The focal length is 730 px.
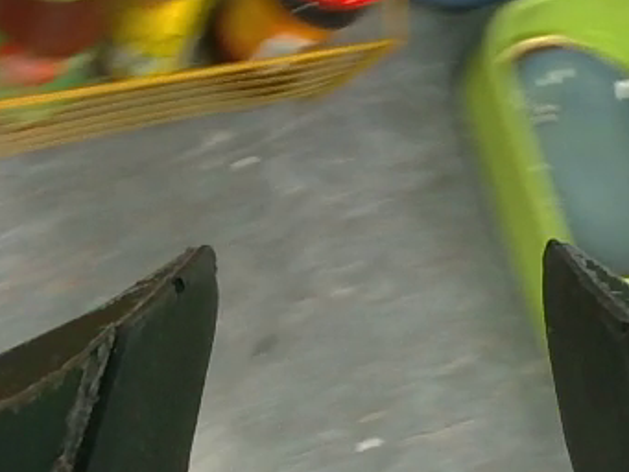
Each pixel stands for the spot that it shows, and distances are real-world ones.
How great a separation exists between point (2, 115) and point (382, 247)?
0.877 ft

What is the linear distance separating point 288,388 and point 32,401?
15.73 inches

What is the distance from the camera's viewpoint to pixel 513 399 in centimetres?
54.9

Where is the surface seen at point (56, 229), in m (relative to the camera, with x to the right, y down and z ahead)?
(-0.146, -0.005, 0.429)

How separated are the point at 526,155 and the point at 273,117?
0.181 meters

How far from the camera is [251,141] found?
0.496m

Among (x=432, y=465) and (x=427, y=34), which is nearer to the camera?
(x=432, y=465)

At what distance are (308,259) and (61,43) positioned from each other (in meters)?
0.233

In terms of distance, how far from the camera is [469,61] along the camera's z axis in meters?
0.603

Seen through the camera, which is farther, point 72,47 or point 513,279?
point 513,279

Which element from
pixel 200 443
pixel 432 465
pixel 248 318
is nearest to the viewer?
pixel 200 443

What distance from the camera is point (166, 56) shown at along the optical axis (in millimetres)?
390

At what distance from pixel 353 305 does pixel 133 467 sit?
0.403 m

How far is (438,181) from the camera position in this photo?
1.840 ft

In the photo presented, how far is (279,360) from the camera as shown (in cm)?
47.3

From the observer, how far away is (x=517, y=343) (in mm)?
561

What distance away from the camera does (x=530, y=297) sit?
0.561 m

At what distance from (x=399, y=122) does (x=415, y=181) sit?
4.8 centimetres

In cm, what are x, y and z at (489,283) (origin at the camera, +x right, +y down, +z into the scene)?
(13.8, 3.7, 56.3)

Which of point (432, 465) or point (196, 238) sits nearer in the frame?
point (196, 238)

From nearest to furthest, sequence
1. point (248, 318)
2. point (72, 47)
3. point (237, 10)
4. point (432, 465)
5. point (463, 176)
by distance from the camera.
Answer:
point (72, 47)
point (237, 10)
point (248, 318)
point (432, 465)
point (463, 176)

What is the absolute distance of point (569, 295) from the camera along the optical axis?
12.6 cm

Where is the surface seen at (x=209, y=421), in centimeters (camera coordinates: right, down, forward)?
(-6.1, 10.8, 44.6)
